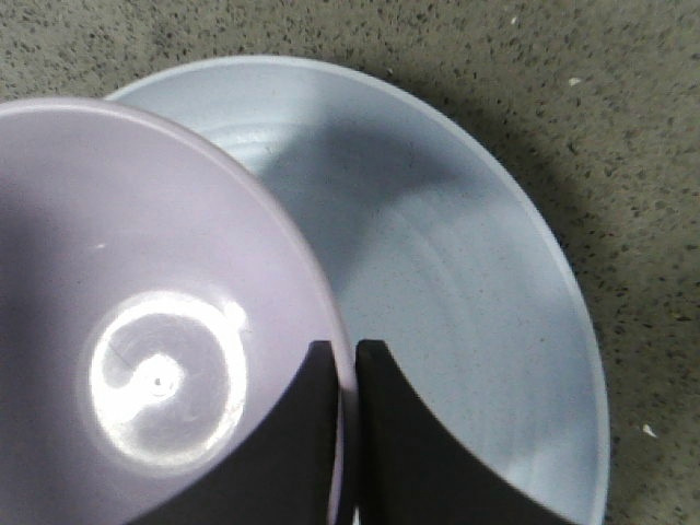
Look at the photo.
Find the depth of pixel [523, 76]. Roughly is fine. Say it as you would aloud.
Nineteen centimetres.
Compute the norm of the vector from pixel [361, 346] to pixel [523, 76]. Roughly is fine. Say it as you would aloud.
Twelve centimetres.
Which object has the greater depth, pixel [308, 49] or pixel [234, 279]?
Pixel [308, 49].
